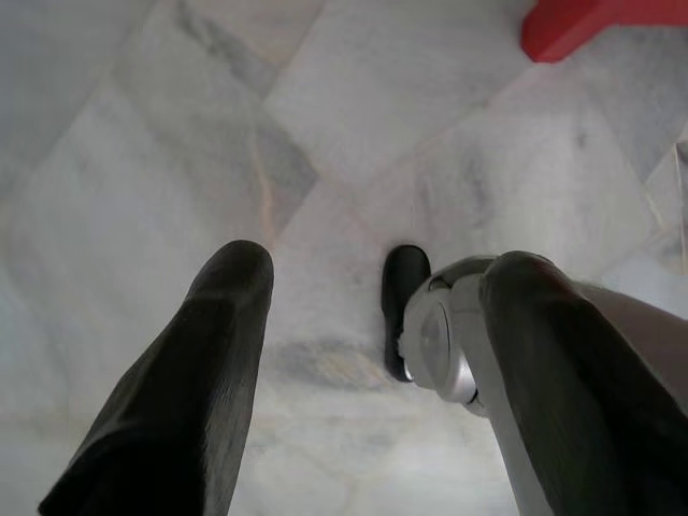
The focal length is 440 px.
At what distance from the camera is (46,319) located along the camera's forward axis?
637 mm

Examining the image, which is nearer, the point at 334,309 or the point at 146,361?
the point at 146,361

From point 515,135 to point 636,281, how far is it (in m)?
0.29

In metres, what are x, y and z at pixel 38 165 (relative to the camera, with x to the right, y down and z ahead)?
(-0.435, -0.133, 0.618)

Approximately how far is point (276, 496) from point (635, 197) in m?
0.70

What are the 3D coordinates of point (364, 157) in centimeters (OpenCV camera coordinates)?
(2.5, -14.5, 63.0)

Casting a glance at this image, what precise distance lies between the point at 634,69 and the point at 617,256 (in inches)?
10.82

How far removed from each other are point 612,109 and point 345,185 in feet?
1.34

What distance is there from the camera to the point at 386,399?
0.66m

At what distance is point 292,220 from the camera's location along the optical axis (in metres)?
0.63

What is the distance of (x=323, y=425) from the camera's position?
25.79 inches

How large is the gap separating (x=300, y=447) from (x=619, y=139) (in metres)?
0.66

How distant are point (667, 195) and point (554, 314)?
743mm

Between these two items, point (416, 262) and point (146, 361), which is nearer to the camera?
point (146, 361)

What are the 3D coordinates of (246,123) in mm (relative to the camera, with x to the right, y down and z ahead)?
(-142, -193, 622)

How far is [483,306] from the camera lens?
0.11 meters

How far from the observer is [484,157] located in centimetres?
63.8

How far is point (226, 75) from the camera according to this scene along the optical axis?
617 mm

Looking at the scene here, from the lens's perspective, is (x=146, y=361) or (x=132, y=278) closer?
(x=146, y=361)

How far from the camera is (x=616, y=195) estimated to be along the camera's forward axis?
65.4 cm

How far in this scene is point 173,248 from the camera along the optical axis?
63.3 centimetres
